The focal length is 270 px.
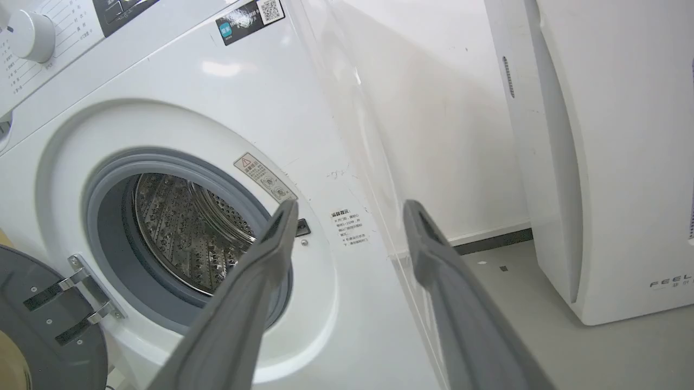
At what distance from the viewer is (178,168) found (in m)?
0.331

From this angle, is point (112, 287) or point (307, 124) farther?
point (112, 287)

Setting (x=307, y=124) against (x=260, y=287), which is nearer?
(x=260, y=287)

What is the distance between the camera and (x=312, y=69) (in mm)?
254

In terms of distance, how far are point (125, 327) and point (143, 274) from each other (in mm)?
110

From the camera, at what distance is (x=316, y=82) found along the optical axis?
10.12 inches

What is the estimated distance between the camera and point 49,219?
0.400 metres

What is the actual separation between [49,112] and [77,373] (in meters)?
0.418

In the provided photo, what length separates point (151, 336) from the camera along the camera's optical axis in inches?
18.96

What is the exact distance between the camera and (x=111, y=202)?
40.4 centimetres

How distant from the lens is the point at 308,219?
1.103ft

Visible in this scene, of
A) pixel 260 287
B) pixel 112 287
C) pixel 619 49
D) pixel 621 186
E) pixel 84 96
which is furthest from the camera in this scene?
pixel 112 287

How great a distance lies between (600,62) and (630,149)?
139 millimetres

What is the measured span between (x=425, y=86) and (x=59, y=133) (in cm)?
74.2

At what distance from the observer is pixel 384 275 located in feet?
1.083

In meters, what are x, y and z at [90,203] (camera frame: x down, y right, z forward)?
(0.016, -0.374, 0.378)

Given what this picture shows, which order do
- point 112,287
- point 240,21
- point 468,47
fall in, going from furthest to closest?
1. point 468,47
2. point 112,287
3. point 240,21

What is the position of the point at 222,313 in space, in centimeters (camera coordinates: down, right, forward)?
(2.9, -3.0, 6.4)

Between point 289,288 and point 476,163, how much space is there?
647 millimetres

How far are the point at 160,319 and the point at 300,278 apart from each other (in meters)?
0.291

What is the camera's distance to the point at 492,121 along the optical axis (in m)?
0.731

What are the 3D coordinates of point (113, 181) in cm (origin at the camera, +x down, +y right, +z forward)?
(-1.5, -32.2, 35.9)
